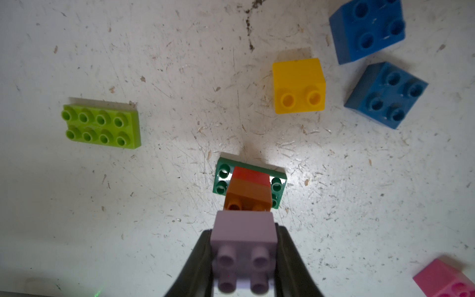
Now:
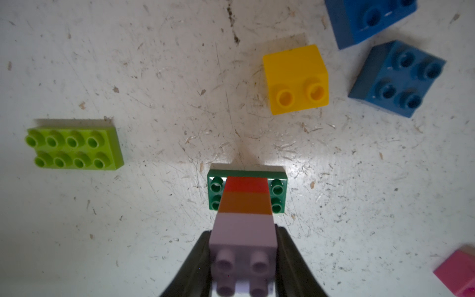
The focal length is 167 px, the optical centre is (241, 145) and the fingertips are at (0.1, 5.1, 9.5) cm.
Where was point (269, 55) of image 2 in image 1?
[278, 63]
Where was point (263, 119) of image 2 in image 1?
[267, 118]
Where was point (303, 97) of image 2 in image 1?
[303, 101]
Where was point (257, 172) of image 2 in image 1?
[259, 167]
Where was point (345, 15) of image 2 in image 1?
[345, 36]
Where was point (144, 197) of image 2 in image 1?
[154, 177]
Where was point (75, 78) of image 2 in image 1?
[110, 66]
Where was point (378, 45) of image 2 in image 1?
[373, 64]
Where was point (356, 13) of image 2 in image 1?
[354, 36]
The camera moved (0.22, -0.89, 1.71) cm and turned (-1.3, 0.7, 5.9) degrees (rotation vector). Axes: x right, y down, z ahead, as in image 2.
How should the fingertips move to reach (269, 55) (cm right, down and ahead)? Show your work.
In image 1: (278, 63)
Lens distortion: small
With the camera's turn undone = (278, 63) rotated by (1.3, -0.7, -5.9) degrees = (267, 55)
Disparity in x = 267 − 269 = -2 px, too small to triangulate
Depth by eye ≈ 10.3 cm
Right of the camera ≈ 1.7 cm
Down from the camera ≈ -5.2 cm
Offset = (right, down, depth) − fingertips = (1.7, -5.2, 10.3) − (0.1, 5.1, 9.5) = (1.6, -10.3, 0.8) cm
Would the fingertips close on that exact spot? no
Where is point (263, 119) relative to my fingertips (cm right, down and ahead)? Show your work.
In image 1: (267, 118)
Lens distortion: small
With the camera's turn undone = (267, 118) rotated by (1.3, -0.7, -5.9) degrees = (262, 112)
Disparity in y = 112 − 119 = -7 px, too small to triangulate
Depth by eye ≈ 12.9 cm
Right of the camera ≈ 1.7 cm
Down from the camera ≈ -1.8 cm
Offset = (right, down, depth) − fingertips = (1.7, -1.8, 12.9) − (0.1, 5.1, 9.5) = (1.6, -6.9, 3.4) cm
Would the fingertips close on that exact spot? no
